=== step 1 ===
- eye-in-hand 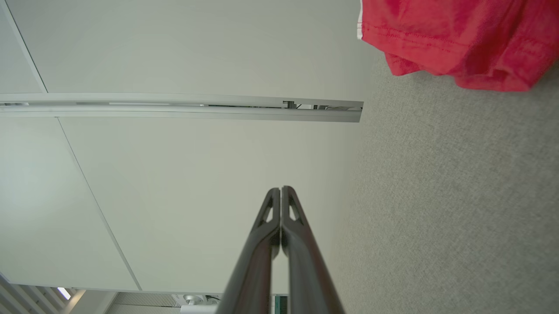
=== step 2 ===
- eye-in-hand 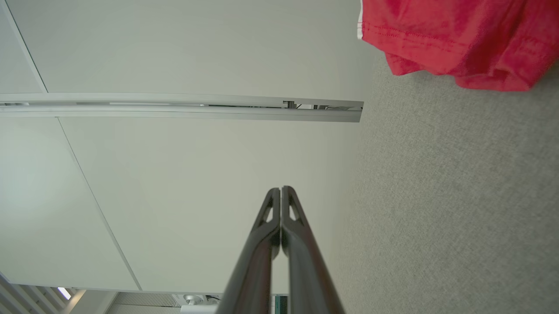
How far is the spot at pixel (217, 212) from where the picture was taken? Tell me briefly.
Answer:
It's 867mm away.
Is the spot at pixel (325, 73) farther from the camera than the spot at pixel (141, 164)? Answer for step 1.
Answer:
No.
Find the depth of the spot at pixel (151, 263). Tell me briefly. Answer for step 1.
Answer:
The spot at pixel (151, 263) sits about 976mm away.
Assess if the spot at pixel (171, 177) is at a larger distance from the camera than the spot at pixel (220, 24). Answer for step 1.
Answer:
Yes.
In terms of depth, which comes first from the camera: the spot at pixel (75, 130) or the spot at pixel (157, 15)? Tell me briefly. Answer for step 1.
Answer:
The closer one is the spot at pixel (157, 15).
